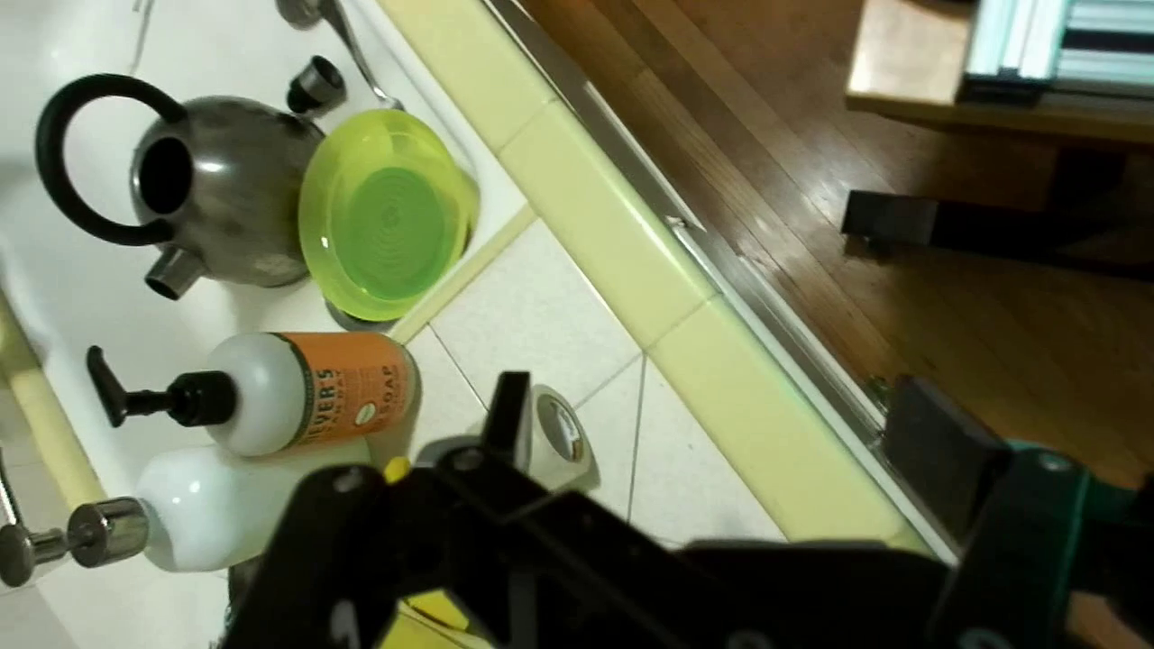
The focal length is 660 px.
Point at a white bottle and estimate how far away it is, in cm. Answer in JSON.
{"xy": [198, 519], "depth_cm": 34.6}
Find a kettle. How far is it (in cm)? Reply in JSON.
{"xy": [226, 150], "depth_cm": 59.6}
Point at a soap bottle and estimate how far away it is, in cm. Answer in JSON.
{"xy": [298, 390], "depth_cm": 35.2}
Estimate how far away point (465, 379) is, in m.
0.44
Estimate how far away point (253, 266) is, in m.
0.66
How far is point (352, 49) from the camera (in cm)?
65.1
